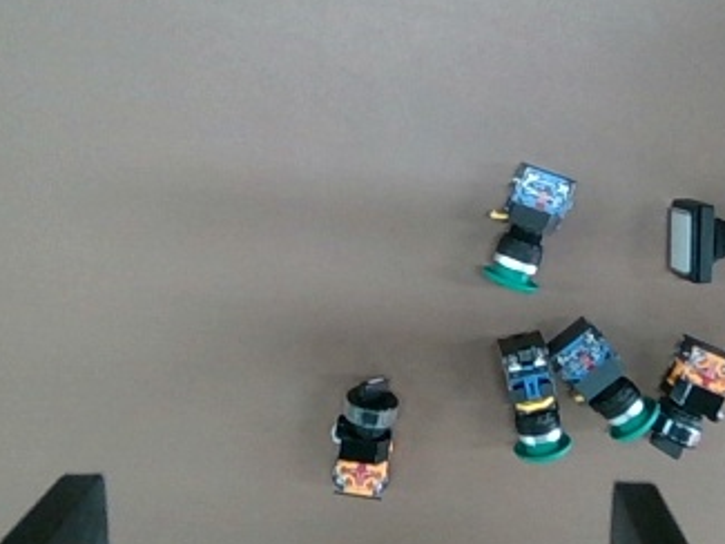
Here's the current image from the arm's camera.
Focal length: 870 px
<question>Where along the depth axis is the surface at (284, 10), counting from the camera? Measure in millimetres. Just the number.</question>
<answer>537</answer>
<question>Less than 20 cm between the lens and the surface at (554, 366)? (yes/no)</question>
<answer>no</answer>
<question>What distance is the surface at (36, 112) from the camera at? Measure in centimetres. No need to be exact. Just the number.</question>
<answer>56</answer>
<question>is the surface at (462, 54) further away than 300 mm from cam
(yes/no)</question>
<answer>yes</answer>
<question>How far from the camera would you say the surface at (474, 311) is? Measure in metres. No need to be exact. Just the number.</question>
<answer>0.58</answer>
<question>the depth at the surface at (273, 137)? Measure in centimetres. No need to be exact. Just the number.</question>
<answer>56</answer>
